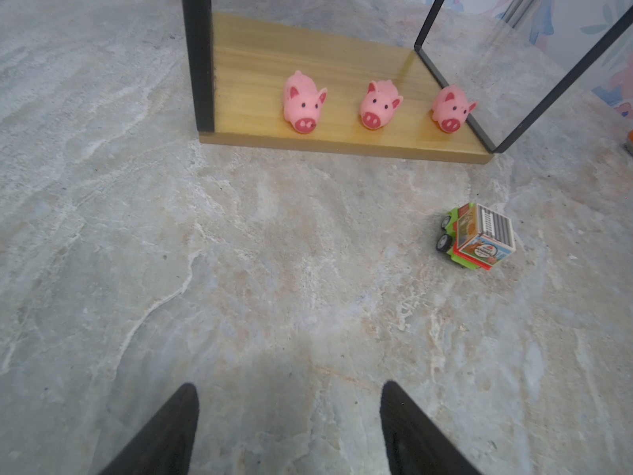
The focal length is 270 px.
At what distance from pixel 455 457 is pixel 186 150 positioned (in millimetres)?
218

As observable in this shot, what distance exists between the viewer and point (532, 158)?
33.8 centimetres

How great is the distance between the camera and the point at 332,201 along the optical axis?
213mm

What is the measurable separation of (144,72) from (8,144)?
0.120m

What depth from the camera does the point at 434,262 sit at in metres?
0.209

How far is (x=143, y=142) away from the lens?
0.620 ft

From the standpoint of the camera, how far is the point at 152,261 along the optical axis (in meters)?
0.147

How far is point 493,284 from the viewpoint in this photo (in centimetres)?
21.5

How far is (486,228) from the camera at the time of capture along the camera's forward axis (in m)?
0.186

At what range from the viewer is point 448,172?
0.277 m

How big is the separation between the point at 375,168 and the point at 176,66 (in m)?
0.211

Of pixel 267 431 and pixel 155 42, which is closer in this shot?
pixel 267 431

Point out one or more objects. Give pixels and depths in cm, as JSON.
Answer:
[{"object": "grey-green car", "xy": [479, 236], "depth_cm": 18.4}]

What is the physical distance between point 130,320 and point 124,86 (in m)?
0.193

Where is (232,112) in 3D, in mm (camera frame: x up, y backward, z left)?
(97, -217, 71)

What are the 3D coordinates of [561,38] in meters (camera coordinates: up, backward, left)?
(0.387, -0.619, -0.506)

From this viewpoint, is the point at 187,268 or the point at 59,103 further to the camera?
the point at 59,103

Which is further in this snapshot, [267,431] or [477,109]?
[477,109]
